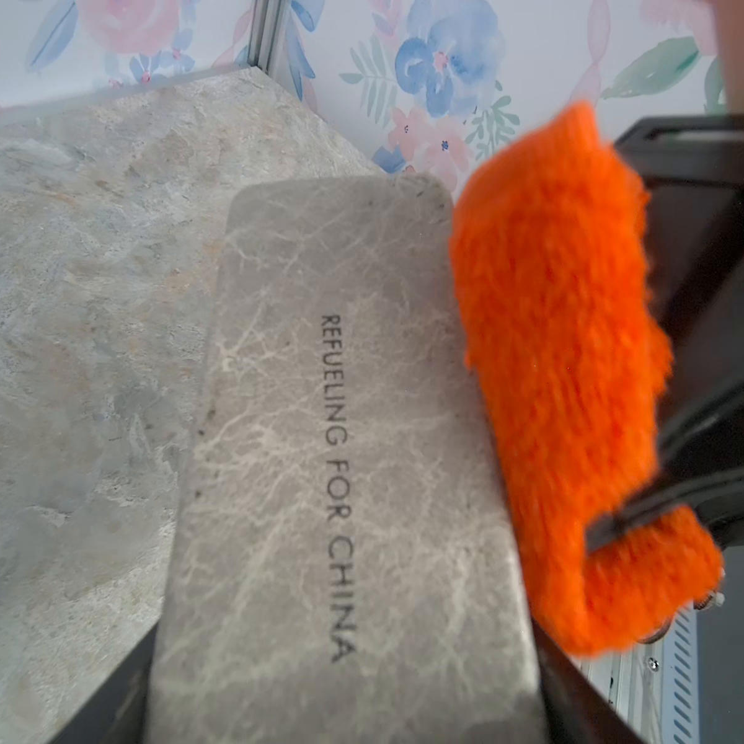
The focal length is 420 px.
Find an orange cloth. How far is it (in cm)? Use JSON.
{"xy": [568, 345], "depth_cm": 6.7}
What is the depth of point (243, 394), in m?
0.095
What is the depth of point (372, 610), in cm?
7.4
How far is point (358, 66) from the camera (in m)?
0.657
